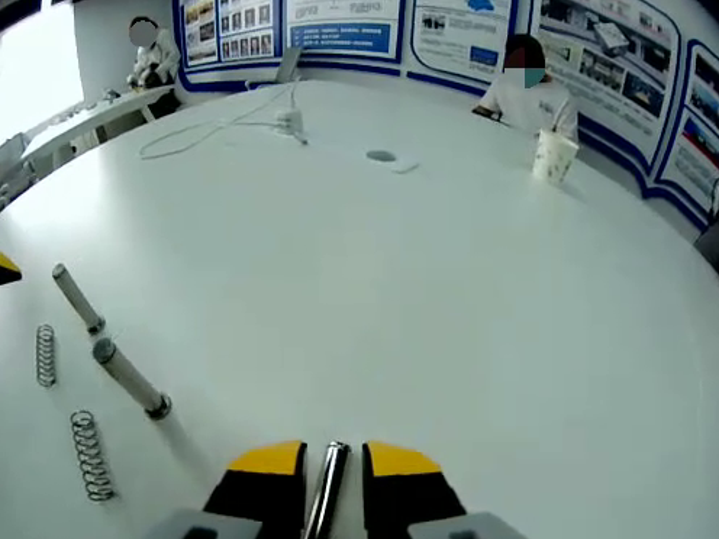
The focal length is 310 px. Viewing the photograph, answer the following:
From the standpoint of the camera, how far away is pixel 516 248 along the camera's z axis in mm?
264

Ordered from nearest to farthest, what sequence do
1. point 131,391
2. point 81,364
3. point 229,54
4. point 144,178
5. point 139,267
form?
point 131,391
point 81,364
point 139,267
point 144,178
point 229,54

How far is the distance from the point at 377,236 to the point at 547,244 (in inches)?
7.31

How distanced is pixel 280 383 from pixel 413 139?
1.453 feet

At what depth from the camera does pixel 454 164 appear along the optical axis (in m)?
0.404

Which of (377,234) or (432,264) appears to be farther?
(377,234)

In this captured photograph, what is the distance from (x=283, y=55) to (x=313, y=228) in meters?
2.792

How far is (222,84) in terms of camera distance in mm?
2970

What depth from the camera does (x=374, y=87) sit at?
2078mm

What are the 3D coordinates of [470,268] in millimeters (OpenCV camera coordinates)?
(89, -2, 233)

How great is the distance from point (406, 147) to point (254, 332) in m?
0.373

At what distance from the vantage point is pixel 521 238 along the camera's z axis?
0.279 meters

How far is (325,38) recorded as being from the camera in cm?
199.8

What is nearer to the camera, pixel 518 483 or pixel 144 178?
pixel 518 483

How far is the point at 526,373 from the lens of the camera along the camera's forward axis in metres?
0.165

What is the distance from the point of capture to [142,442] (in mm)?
110

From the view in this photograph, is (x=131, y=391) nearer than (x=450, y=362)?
Yes

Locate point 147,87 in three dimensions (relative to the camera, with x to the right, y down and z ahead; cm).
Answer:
(-169.0, -158.1, 173.6)

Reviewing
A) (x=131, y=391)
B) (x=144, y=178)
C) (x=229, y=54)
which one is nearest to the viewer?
(x=131, y=391)

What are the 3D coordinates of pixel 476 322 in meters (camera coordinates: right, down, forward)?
(0.079, 0.034, 0.193)

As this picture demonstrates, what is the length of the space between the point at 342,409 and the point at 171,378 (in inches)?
3.91

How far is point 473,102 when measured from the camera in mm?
1740

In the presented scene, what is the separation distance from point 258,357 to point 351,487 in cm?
8.8
